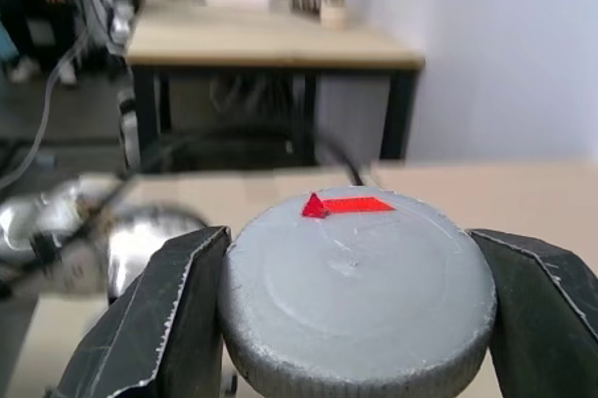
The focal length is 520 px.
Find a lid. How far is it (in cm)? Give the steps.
Pixel: (355, 303)
Edge pixels: (219, 305), (495, 305)
Apparent span = 495 - 219 = 276 px
True span ≈ 4.5 cm
Depth = focal length × true span / apparent span = 520 × 4.5 / 276 = 8.5 cm
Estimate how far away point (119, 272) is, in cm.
30.1
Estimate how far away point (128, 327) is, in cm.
6.6
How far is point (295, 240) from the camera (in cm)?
9.7
